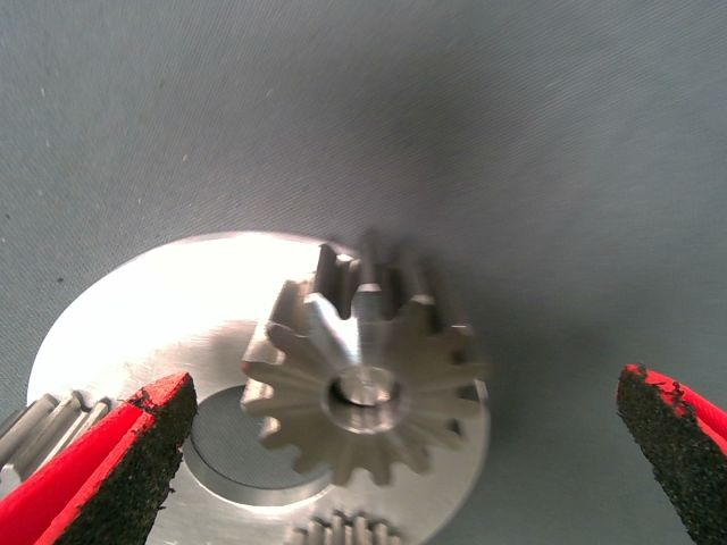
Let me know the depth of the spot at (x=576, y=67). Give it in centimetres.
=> 10.2 centimetres
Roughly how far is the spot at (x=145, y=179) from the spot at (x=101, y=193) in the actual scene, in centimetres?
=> 1.2 centimetres
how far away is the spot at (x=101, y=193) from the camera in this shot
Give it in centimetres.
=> 10.7 centimetres
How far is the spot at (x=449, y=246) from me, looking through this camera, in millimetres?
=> 118 millimetres
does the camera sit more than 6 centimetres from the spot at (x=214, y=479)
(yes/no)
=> yes
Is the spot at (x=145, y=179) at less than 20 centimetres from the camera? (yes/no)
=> yes
